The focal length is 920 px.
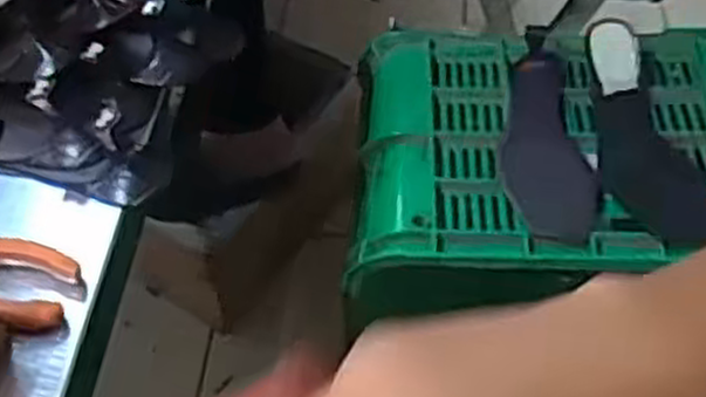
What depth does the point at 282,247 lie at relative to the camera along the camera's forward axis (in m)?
1.39

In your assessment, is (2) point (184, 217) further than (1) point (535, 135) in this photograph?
Yes

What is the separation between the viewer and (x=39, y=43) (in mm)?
556

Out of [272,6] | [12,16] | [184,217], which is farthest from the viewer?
[272,6]

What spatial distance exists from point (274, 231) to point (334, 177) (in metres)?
0.13

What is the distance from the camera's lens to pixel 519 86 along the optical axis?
3.071ft

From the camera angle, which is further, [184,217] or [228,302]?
[228,302]

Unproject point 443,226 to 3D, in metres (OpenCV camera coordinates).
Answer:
(0.077, 0.024, 0.799)

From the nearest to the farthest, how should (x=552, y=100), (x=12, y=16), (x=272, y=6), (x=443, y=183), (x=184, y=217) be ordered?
(x=12, y=16), (x=443, y=183), (x=552, y=100), (x=184, y=217), (x=272, y=6)

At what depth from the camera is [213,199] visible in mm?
1193

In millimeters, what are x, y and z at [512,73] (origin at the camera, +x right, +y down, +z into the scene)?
(161, -127, 938)

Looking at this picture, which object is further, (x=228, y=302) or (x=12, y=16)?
(x=228, y=302)

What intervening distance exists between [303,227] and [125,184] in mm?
847

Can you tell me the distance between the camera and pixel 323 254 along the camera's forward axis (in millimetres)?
1463

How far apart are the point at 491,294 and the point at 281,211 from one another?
569mm

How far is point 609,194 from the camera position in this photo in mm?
820

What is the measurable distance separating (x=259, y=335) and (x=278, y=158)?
33.9 centimetres

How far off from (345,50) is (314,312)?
0.41 m

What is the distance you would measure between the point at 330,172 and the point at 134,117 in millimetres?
720

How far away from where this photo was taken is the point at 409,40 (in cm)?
95.2

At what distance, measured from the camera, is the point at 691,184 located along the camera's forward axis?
2.714 ft

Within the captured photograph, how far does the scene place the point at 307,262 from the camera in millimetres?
1459

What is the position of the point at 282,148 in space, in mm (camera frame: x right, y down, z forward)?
(-95, -68, 1224)
